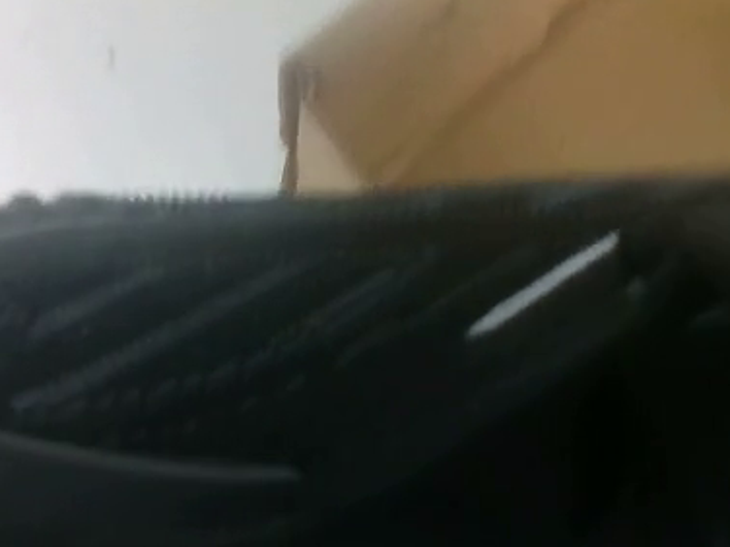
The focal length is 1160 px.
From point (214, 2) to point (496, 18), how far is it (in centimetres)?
12.2

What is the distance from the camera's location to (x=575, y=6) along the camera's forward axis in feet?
1.396

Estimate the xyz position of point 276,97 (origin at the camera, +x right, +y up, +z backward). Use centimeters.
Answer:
(-3.2, 6.4, -43.0)

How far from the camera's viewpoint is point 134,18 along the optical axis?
43.5cm

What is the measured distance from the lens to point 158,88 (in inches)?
16.88

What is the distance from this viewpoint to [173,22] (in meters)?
0.436

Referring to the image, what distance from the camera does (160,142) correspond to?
1.390ft

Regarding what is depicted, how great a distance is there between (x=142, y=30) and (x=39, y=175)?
0.065 metres

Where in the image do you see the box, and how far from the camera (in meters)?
(672, 64), 0.434 meters

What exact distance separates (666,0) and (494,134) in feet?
0.276

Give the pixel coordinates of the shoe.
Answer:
[284, 340]

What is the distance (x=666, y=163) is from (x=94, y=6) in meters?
0.215

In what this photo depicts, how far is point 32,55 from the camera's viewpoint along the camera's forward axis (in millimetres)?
430

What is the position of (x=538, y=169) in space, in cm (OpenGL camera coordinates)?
(6.2, 3.7, -42.1)

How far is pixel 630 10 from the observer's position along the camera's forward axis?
0.437 metres

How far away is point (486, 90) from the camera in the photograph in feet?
1.372
